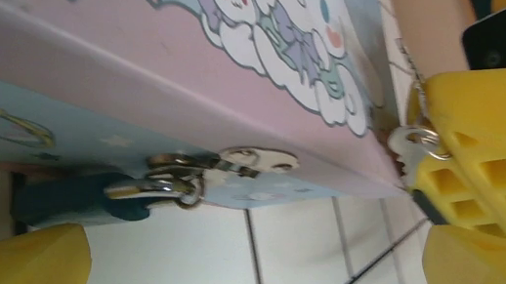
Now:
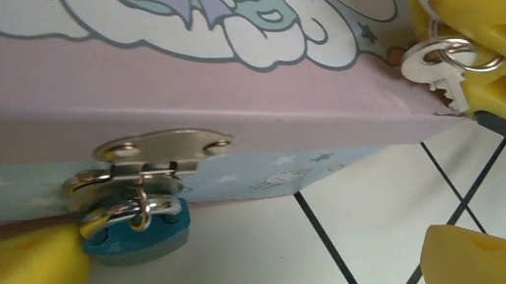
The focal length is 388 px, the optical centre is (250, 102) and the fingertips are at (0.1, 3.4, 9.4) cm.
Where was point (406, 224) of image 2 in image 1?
[313, 271]
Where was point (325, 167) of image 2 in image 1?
[292, 197]
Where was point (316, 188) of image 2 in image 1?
[263, 211]
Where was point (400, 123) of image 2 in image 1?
[377, 185]
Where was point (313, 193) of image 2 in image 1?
[258, 215]
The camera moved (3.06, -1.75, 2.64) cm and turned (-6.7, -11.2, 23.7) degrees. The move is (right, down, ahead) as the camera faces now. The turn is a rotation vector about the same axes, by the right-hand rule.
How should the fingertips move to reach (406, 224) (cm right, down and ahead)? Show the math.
In image 1: (313, 271)
Lens distortion: small
Without the rotation = (313, 271) rotated by (6.7, 11.2, -23.7) degrees = (445, 174)
Disparity in y = 174 − 224 = -50 px
Pixels from centre = 174 − 102 = 72 px
Depth = (focal length × move down − pixels from centre × move ahead) ÷ disparity = (388 × (-1.75) − 72 × 2.64) ÷ (-50) = (-679 − 190.08) ÷ (-50) = -869.08 ÷ (-50) = 17.4 cm
Right of the camera = (x − centre x) × depth ÷ focal length = (406 − 250) × 17.4 ÷ 388 = 7.0 cm
Down from the camera = (y − centre y) × depth ÷ focal length = (224 − 102) × 17.4 ÷ 388 = 5.5 cm
From the fingertips = (right, down, depth) − fingertips = (7.0, 5.5, 17.4) − (0.1, 3.4, 9.4) = (6.9, 2.1, 8.0) cm
Would closing now pinch that exact spot? no
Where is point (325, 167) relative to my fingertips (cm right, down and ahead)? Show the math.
In image 1: (292, 197)
Lens distortion: small
Without the rotation = (292, 197) rotated by (6.7, 11.2, -23.7) degrees = (395, 113)
Disparity in x = 395 − 325 = 70 px
Pixels from centre = 395 − 250 = 145 px
Depth = (focal length × move right − pixels from centre × move ahead) ÷ disparity = (388 × 3.06 − 145 × 2.64) ÷ 70 = (1187.28 − 382.8) ÷ 70 = 804.48 ÷ 70 = 11.5 cm
Right of the camera = (x − centre x) × depth ÷ focal length = (325 − 250) × 11.5 ÷ 388 = 2.2 cm
Down from the camera = (y − centre y) × depth ÷ focal length = (167 − 102) × 11.5 ÷ 388 = 1.9 cm
From the fingertips = (right, down, depth) − fingertips = (2.2, 1.9, 11.5) − (0.1, 3.4, 9.4) = (2.1, -1.5, 2.1) cm
Would closing now pinch that exact spot? no
